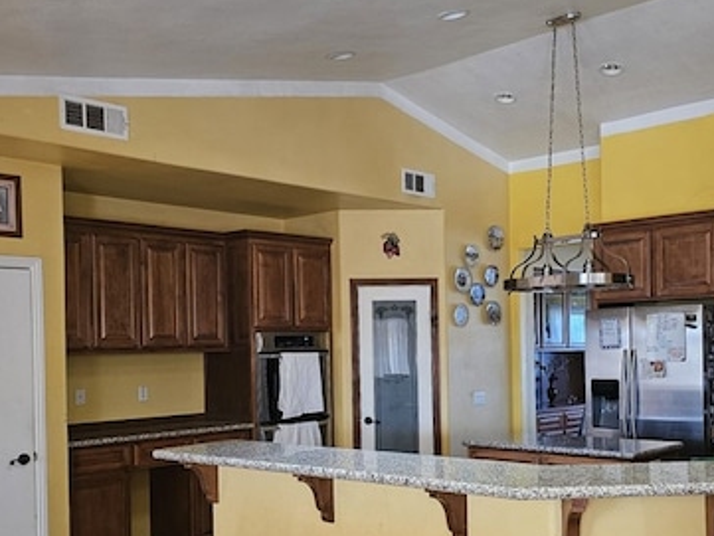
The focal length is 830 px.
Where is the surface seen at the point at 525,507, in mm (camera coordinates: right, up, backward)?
(544, -774, -2603)

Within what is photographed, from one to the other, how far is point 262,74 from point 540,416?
4323mm

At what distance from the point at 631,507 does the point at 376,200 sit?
4023mm

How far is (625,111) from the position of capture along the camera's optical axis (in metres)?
6.18

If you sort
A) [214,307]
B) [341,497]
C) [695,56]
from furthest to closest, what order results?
[214,307] > [695,56] > [341,497]

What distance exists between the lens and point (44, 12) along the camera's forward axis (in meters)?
3.82

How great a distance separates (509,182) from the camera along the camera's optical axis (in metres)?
7.43

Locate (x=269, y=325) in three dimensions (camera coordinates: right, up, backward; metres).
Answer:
(-0.63, -0.43, -6.18)

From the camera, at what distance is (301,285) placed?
641cm

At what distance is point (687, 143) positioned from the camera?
5.97m

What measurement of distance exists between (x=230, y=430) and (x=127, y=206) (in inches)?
69.5

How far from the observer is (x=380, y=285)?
21.7 ft

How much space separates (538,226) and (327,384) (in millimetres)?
2346

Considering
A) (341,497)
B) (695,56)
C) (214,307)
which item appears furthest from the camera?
(214,307)

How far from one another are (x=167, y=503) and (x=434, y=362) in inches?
90.0

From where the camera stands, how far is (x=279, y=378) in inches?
243

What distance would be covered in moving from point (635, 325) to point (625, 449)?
1.59m

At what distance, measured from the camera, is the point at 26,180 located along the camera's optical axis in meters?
5.07

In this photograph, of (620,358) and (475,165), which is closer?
(620,358)

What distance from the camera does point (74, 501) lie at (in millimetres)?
5297

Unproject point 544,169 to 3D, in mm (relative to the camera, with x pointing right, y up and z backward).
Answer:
(1640, 856, -7218)

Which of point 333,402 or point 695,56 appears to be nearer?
point 695,56

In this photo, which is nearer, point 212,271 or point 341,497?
point 341,497
